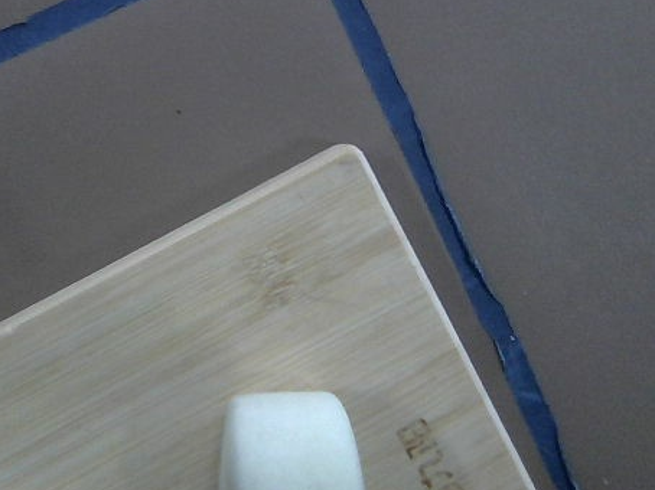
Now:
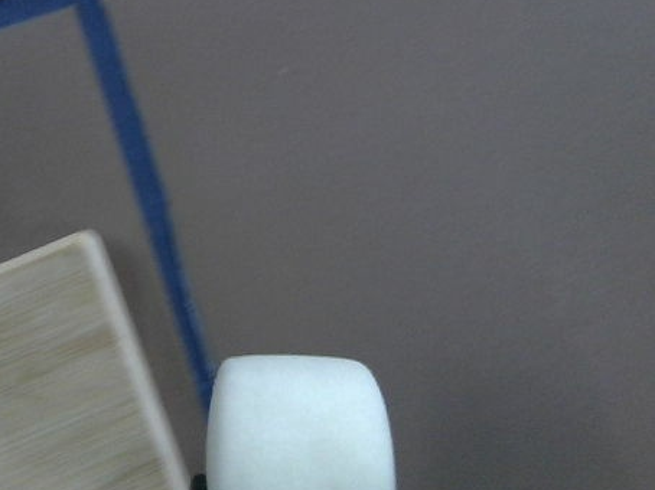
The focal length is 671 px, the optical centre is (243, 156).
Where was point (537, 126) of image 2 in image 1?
out of view
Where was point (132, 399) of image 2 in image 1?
[421, 294]
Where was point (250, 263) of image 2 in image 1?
[497, 158]
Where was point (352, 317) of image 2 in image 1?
[600, 201]
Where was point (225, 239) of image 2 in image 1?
[471, 138]
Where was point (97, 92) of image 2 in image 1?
[332, 10]
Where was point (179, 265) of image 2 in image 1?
[432, 168]
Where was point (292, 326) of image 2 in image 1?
[544, 215]
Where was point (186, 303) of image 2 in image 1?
[444, 203]
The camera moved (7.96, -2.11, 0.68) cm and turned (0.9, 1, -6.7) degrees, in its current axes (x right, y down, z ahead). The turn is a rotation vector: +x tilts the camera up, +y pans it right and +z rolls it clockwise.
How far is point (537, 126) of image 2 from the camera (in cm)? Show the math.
In image 1: out of view, so can't triangulate
Estimated depth ≈ 23.8 cm
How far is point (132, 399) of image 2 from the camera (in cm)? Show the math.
In image 1: (421, 294)
Lens distortion: small
Corrected for the turn = (421, 294) rotated by (-0.9, -1, 6.7) degrees = (391, 324)
Parallax in x = 391 − 132 = 259 px
Pixels from centre = 391 − 243 = 148 px
Depth = (focal length × move right − pixels from centre × move ahead) / parallax = (671 × 7.96 − 148 × 0.68) / 259 = (5341.16 − 100.64) / 259 = 5240.52 / 259 = 20.2 cm
